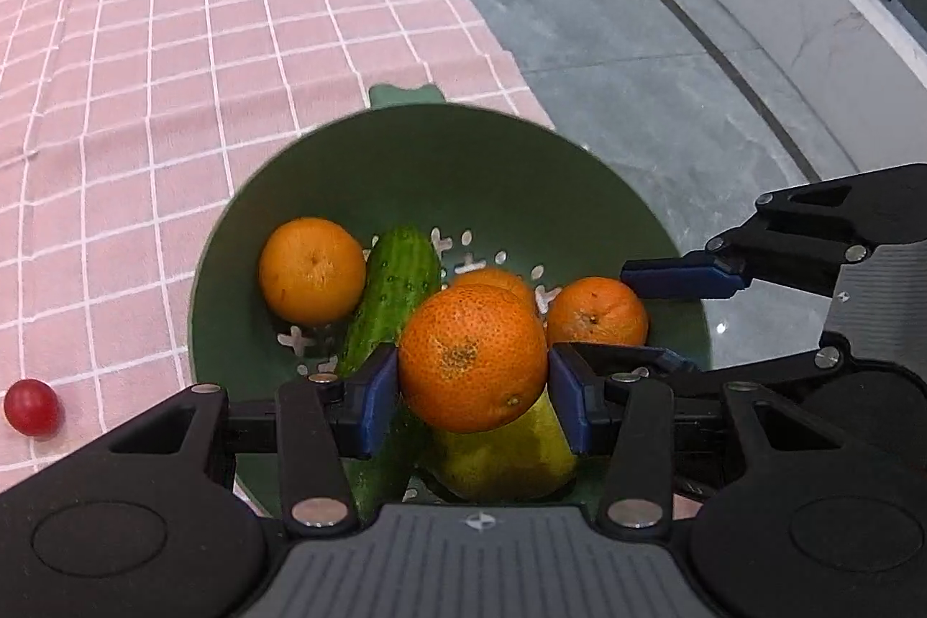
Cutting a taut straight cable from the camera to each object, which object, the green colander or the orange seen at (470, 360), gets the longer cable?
the green colander
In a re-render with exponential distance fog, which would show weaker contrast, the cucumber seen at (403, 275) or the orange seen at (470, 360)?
the cucumber
